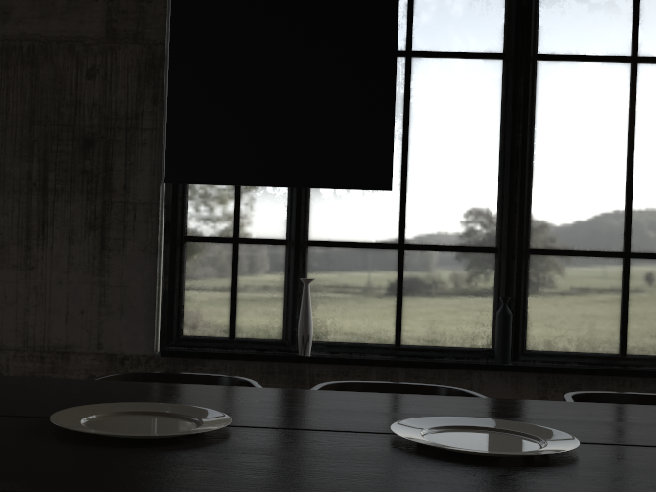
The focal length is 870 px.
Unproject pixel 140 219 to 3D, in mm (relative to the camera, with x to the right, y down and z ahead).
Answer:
(-1003, -144, 4588)

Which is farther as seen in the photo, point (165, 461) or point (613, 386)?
point (613, 386)

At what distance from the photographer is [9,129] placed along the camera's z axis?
15.0 ft

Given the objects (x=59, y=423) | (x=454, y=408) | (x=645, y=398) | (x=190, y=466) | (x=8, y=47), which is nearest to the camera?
(x=190, y=466)

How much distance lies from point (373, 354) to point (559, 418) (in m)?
1.76

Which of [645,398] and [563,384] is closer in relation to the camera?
[645,398]

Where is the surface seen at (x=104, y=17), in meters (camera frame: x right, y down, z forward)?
(-1.20, -1.22, 4.60)

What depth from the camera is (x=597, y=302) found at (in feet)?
15.5

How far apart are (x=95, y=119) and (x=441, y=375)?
229cm

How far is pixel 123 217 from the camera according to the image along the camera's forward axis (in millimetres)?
4584

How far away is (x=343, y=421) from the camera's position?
2.73m

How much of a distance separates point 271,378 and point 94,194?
1367mm

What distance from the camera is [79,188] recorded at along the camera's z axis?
4.58 m

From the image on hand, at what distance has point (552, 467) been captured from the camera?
2254mm

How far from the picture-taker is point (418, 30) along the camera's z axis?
4736mm

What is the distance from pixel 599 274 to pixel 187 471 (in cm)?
328

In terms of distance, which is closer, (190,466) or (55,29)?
(190,466)

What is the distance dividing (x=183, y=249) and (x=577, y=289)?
2.12 metres

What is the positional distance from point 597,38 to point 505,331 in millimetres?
1637

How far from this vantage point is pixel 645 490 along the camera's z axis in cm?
206

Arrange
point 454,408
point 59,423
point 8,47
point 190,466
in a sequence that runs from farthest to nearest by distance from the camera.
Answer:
point 8,47, point 454,408, point 59,423, point 190,466

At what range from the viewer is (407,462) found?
222 cm

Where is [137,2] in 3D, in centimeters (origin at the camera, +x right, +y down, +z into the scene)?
(-102, -130, 461)
